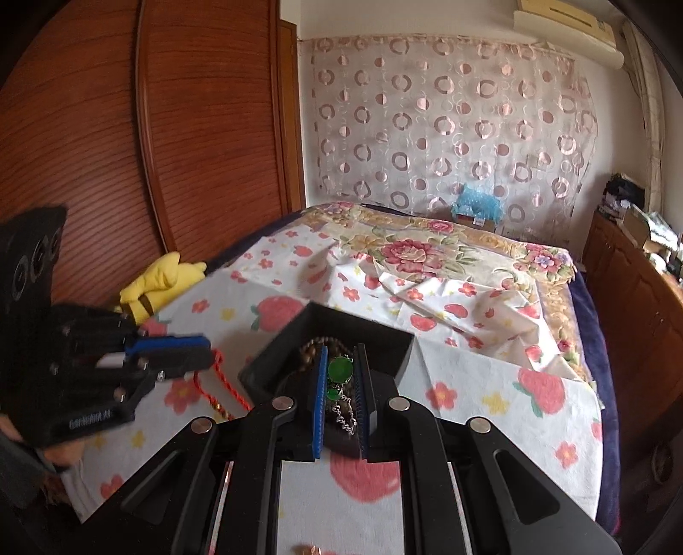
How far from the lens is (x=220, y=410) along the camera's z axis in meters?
0.24

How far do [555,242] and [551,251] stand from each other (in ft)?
2.60

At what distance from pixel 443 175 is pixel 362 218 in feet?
2.92

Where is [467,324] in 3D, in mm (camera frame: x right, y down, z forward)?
(364, 106, 687)

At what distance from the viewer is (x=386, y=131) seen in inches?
67.47

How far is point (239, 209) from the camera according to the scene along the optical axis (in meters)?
1.08

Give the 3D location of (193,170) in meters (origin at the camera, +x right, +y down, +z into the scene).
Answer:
(-0.548, -0.437, 0.802)

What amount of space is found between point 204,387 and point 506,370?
0.37 m

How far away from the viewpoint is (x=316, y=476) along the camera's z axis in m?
0.19

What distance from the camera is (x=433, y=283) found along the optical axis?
2.789 feet

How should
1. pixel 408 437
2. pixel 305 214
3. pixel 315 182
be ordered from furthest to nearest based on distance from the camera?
pixel 315 182, pixel 305 214, pixel 408 437

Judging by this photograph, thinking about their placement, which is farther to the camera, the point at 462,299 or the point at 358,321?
the point at 462,299

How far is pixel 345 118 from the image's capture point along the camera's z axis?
1.78 meters

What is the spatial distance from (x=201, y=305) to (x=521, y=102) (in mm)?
2068

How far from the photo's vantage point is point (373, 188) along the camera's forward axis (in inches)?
79.86

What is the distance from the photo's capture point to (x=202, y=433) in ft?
0.20

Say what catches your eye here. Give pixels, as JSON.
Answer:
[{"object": "green pendant necklace", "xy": [339, 370]}]

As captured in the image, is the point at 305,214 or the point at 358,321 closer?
the point at 358,321
